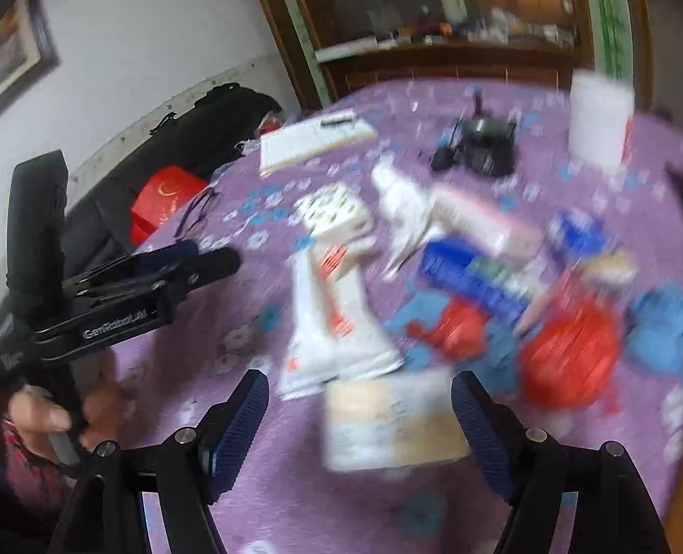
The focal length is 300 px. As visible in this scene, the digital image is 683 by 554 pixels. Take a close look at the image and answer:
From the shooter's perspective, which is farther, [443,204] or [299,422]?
[443,204]

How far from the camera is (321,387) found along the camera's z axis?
0.169 metres

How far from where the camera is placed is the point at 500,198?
0.810 feet

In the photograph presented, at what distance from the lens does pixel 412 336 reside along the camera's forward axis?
179 millimetres

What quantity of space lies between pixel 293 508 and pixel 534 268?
8.52 inches

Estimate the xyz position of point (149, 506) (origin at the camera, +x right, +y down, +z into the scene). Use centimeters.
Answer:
(-14.1, 15.9, 13.4)

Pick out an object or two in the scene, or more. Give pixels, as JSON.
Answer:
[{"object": "blurred pale packet", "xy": [389, 422]}]

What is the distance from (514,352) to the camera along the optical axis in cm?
13.0

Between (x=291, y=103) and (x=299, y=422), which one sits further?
(x=291, y=103)

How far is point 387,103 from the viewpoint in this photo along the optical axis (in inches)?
21.50

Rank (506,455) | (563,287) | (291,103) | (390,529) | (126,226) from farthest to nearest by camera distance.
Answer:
(291,103) → (126,226) → (563,287) → (390,529) → (506,455)

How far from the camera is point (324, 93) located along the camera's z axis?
1.567 metres

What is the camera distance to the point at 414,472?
122 millimetres

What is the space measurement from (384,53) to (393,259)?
4.259 feet

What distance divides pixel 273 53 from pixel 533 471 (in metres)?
2.133

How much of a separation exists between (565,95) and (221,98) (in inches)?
56.25

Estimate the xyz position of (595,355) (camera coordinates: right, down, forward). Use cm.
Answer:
(11.9, 3.5, 10.1)

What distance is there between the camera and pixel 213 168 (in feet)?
3.835
